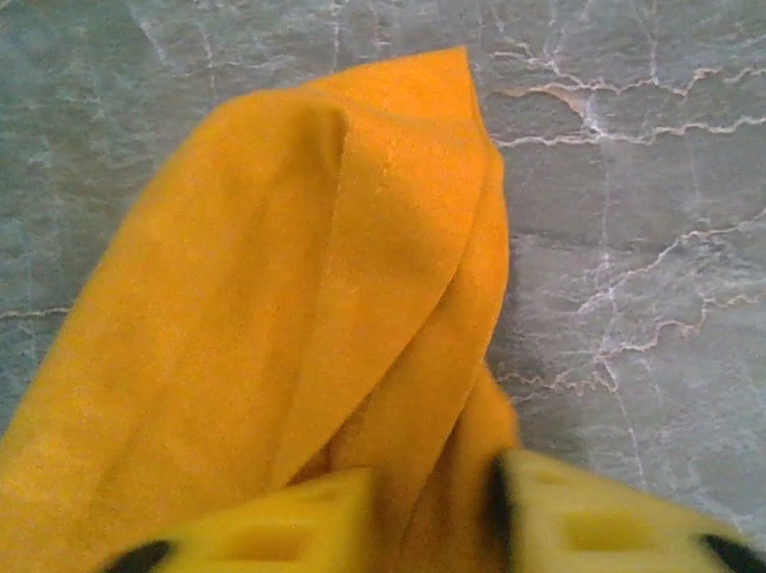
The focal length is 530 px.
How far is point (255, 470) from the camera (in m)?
0.091
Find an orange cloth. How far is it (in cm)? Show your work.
Pixel: (280, 320)
Edge pixels: (64, 326), (493, 325)
Apparent span = √((493 - 64)² + (326 - 325)²) = 429 px
Real span ≈ 7.3 cm
Distance from the camera = focal length · real span / apparent span = 530 · 7.3 / 429 = 9.0 cm
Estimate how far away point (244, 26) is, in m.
0.101
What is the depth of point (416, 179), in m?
0.085
